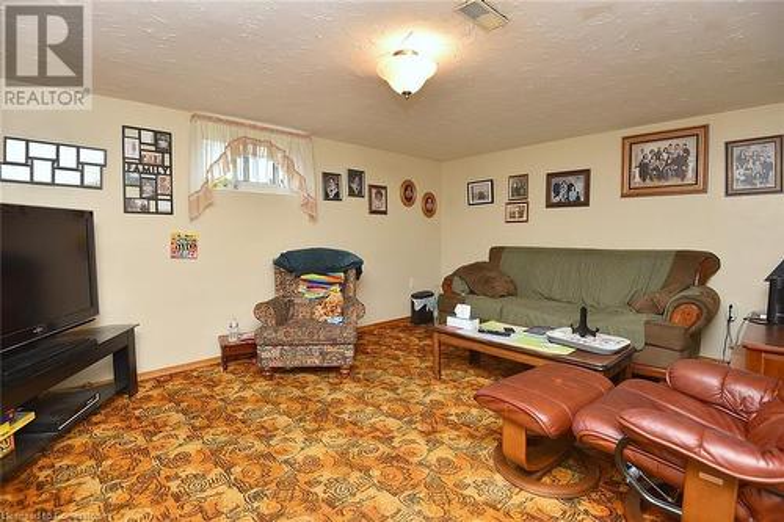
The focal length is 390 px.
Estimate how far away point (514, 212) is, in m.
4.836
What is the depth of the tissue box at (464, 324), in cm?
303.1
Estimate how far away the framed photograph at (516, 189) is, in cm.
479.5
